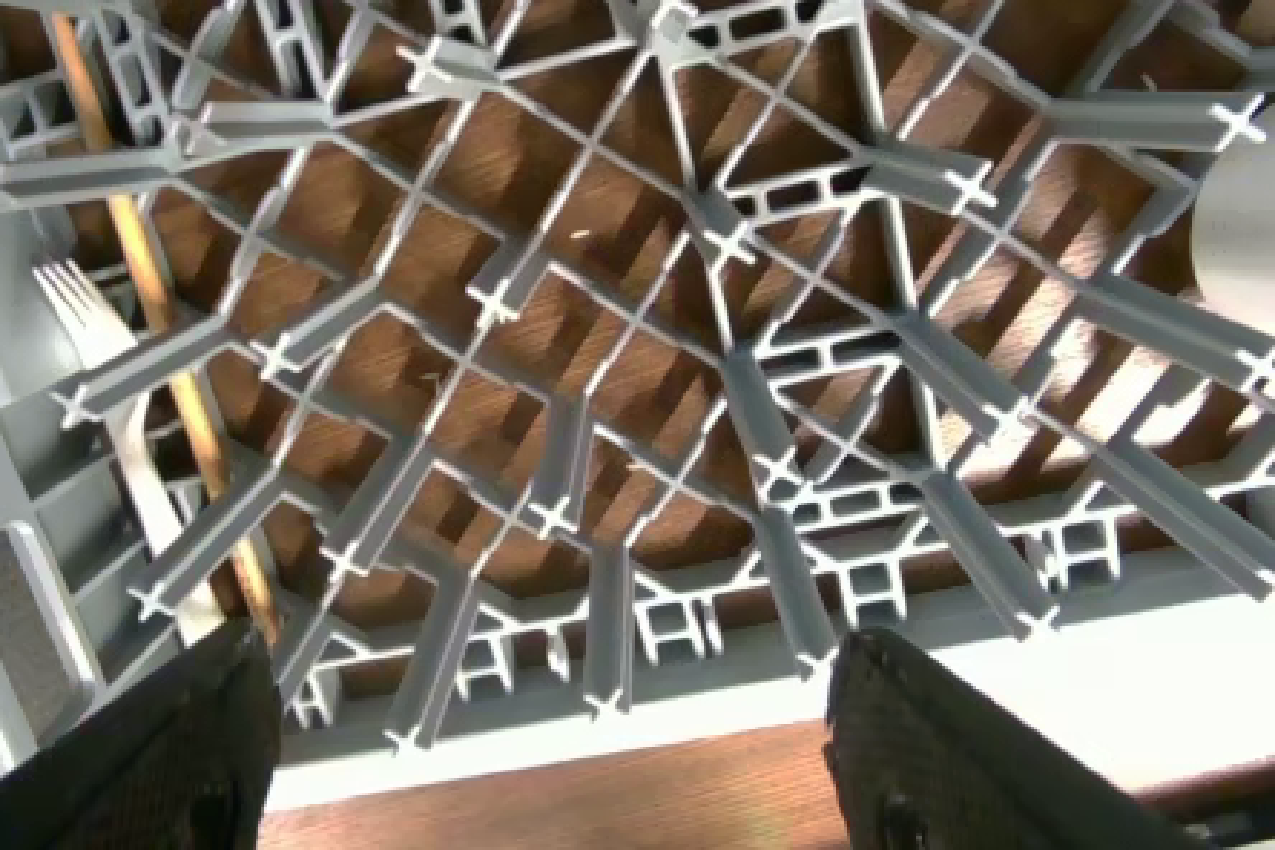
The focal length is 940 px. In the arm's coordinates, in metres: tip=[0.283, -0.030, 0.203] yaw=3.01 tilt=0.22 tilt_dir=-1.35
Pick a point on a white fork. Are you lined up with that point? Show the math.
White fork: pixel (99, 334)
Where the gripper would land: (606, 306)
Gap right in the picture ~ -0.158 m
Gap up in the picture ~ -0.011 m
Picture right, in the arm's axes = (cos(yaw), sin(yaw)) = (cos(3.01), sin(3.01)) = (-0.991, 0.131)
Picture up, in the arm's axes = (-sin(yaw), cos(yaw)) = (-0.131, -0.991)
Move = gap right * picture right + gap up * picture up = -0.158 * (-0.991, 0.131) + (-0.011) * (-0.131, -0.991) = (0.158, -0.010) m
New position = tip + move = (0.283, -0.030) + (0.158, -0.010) = (0.441, -0.040) m
Length of the move = sqrt(0.158**2 + (-0.010)**2) = 0.158 m
Lined up (within 0.02 m)? 0.158 >= 0.02, so no
